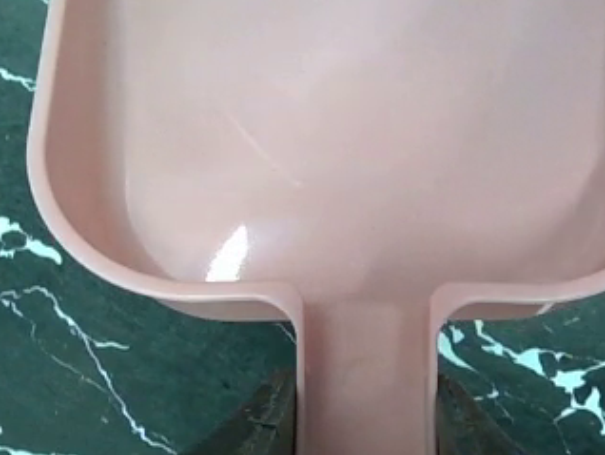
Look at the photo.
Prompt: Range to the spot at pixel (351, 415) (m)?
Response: 0.132m

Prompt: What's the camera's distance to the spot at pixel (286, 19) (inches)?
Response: 7.5in

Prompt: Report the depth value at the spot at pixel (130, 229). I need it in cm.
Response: 17.5cm

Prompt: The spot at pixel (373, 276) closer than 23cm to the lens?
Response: yes

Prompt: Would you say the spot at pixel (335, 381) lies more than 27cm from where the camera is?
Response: no

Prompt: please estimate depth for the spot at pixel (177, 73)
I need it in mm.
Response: 189mm

